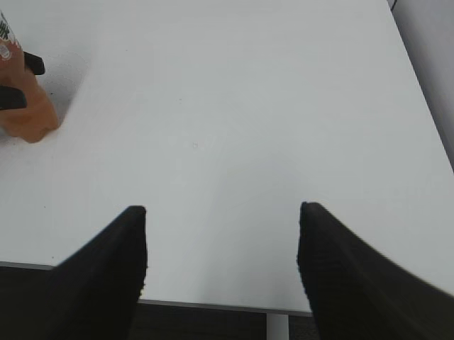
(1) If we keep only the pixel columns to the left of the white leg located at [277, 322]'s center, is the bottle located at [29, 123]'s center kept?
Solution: yes
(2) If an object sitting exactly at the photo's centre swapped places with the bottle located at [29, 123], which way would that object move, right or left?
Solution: left
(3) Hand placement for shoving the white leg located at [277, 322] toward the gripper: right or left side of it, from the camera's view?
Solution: right
